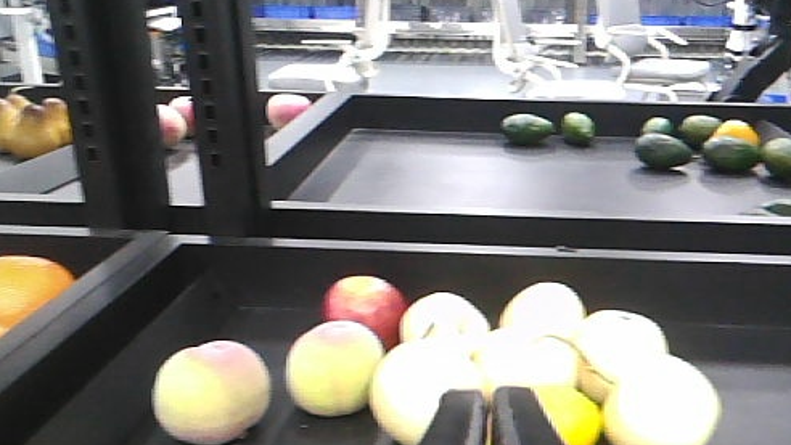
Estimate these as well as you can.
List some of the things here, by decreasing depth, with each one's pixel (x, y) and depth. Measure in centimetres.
1. green avocado: [577, 129], 148.6 cm
2. green avocado: [663, 126], 148.0 cm
3. green avocado: [524, 129], 147.6 cm
4. green avocado: [695, 130], 146.2 cm
5. orange fruit: [735, 127], 137.9 cm
6. green avocado: [658, 151], 133.3 cm
7. green avocado: [733, 155], 132.9 cm
8. brown pear: [34, 135], 132.8 cm
9. red apple: [375, 302], 71.1 cm

